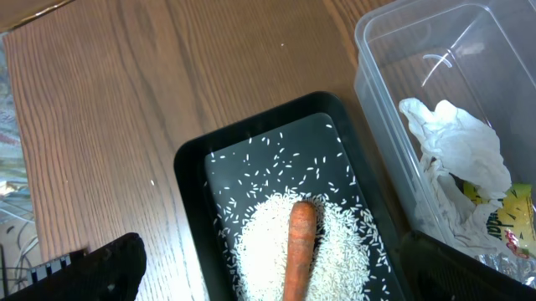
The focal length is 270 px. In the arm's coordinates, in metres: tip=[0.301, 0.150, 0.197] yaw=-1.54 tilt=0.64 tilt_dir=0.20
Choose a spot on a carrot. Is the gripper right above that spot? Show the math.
Carrot: pixel (302, 227)
Where the gripper would land: (291, 215)
Offset right in the image ≈ 0.012 m
Offset up in the image ≈ -0.010 m
Image right, in the arm's axes = (cos(yaw), sin(yaw)) = (cos(-1.54), sin(-1.54)) = (0.031, -1.000)
Image up, in the arm's axes = (-sin(yaw), cos(yaw)) = (1.000, 0.031)
Move = offset right × image right + offset up × image up = 0.012 × (0.031, -1.000) + (-0.010) × (1.000, 0.031) = (-0.010, -0.012) m
Goal = tip + move = (0.301, 0.150) + (-0.010, -0.012) = (0.291, 0.138) m
Length of the move = √((-0.010)² + (-0.012)²) = 0.016 m
Lined up (within 0.02 m)? 0.016 < 0.02, so yes
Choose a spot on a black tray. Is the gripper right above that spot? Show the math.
Black tray: pixel (207, 172)
Where the gripper would land: (291, 215)
Offset right in the image ≈ -0.100 m
Offset up in the image ≈ 0.046 m
Image right, in the arm's axes = (cos(yaw), sin(yaw)) = (cos(-1.54), sin(-1.54)) = (0.031, -1.000)
Image up, in the arm's axes = (-sin(yaw), cos(yaw)) = (1.000, 0.031)
Move = offset right × image right + offset up × image up = -0.100 × (0.031, -1.000) + 0.046 × (1.000, 0.031) = (0.043, 0.101) m
Goal = tip + move = (0.301, 0.150) + (0.043, 0.101) = (0.344, 0.251) m
Length of the move = √(0.043² + 0.101²) = 0.110 m
Lined up (within 0.02 m)? 0.110 ≥ 0.02, so no
